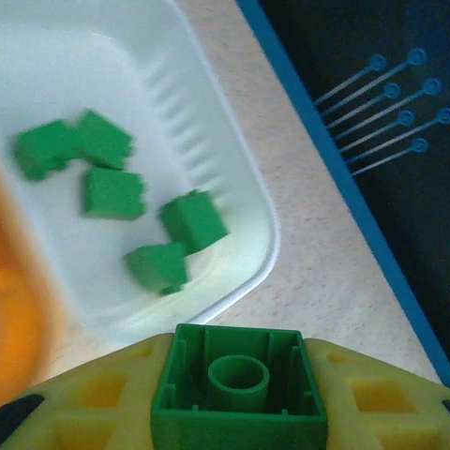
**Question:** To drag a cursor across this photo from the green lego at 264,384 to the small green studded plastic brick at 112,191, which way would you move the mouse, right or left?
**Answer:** left

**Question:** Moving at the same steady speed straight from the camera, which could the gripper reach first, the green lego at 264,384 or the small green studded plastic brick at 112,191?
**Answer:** the green lego

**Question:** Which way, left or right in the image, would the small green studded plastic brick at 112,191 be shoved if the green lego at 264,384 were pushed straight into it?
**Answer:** left

